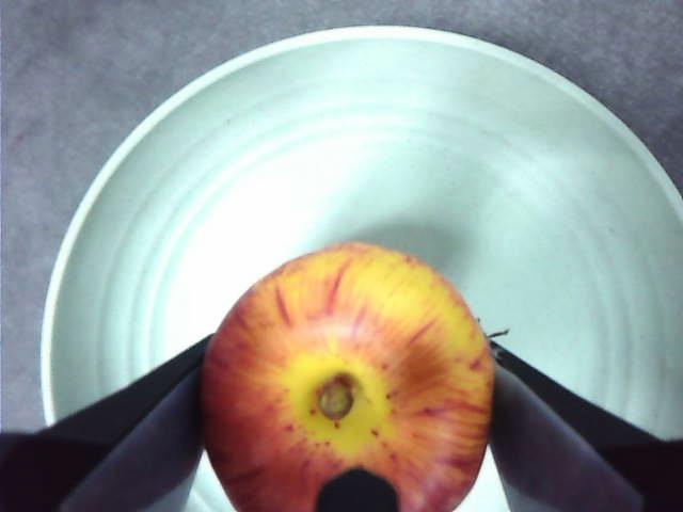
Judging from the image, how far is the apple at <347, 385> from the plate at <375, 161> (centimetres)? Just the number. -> 9
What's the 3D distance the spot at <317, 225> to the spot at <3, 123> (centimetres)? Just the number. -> 12
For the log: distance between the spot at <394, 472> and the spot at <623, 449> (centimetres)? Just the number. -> 4
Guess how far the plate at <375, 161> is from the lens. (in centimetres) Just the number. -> 16
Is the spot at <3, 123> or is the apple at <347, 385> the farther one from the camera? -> spot at <3, 123>
